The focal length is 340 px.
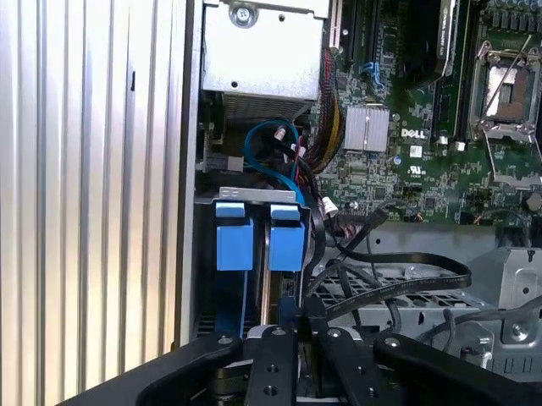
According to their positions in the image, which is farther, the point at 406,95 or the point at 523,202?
the point at 523,202

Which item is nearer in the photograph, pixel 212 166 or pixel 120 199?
pixel 212 166

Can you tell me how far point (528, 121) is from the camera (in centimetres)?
35.5

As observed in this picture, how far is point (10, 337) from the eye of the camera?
326 millimetres

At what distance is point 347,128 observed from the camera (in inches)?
12.68

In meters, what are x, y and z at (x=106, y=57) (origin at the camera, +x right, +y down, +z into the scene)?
(-0.158, -0.143, 0.316)

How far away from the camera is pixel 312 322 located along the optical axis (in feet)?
0.418

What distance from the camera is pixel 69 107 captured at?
0.315 metres

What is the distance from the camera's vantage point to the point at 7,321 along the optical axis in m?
0.324

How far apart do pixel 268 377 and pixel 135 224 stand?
0.285 meters

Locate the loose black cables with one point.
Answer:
(398, 287)

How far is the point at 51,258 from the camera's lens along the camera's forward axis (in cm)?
32.5

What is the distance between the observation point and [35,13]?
303 millimetres

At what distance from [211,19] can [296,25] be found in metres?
0.044

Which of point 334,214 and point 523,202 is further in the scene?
point 523,202

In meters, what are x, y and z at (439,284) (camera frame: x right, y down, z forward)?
(0.097, 0.045, 0.191)

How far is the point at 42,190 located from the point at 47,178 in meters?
0.012

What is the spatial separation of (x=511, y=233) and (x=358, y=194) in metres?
0.197
